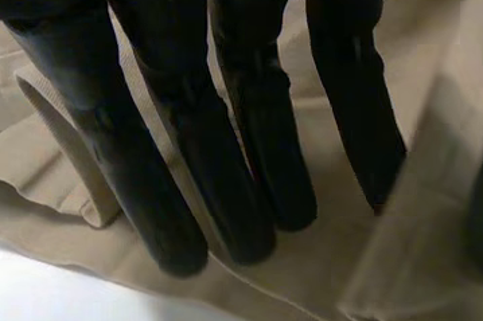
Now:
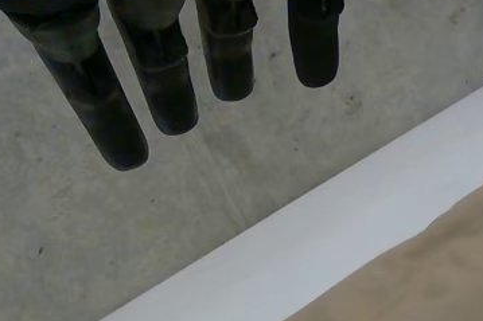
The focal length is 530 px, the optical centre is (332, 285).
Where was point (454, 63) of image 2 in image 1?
out of view
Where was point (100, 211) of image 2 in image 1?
out of view
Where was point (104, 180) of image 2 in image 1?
out of view
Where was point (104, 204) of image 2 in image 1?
out of view
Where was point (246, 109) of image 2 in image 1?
out of view
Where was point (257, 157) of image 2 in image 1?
out of view
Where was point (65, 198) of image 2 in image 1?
out of view
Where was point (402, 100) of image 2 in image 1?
out of view
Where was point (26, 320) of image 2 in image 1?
out of view
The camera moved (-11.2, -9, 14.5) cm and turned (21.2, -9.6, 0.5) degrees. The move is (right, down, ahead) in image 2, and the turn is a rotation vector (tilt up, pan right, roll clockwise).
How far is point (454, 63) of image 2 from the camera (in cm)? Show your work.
Same point in image 1: out of view, so can't triangulate
Depth by eye ≈ 76.2 cm
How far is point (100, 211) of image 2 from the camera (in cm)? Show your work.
Same point in image 1: out of view, so can't triangulate
Depth by eye ≈ 59.2 cm
